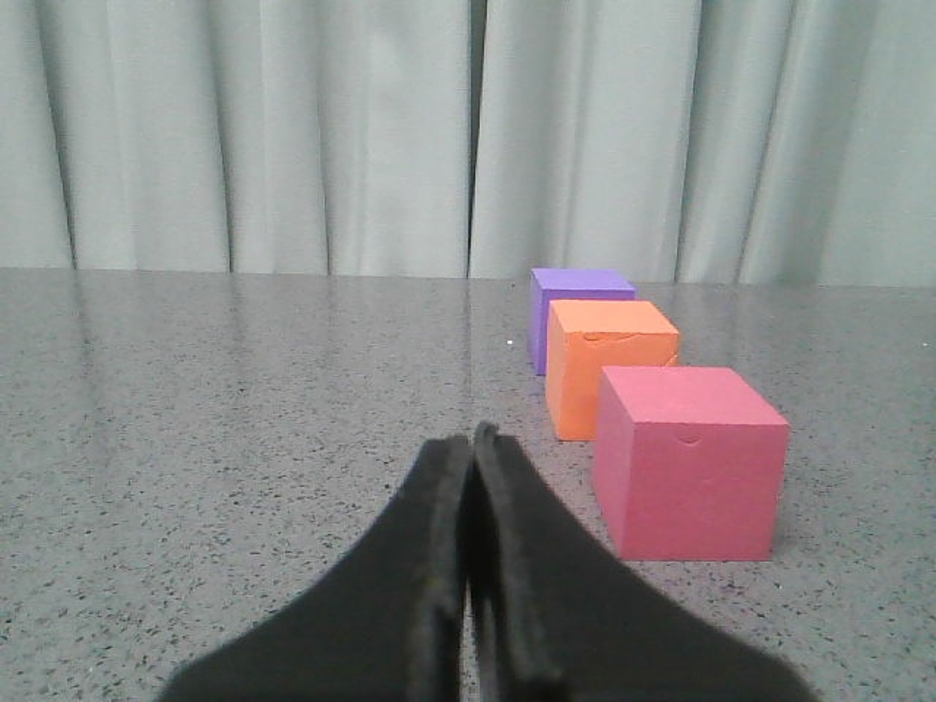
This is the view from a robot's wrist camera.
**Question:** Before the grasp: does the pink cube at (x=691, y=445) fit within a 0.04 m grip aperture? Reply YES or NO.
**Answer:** NO.

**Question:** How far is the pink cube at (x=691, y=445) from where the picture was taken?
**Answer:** Approximately 27.2 cm.

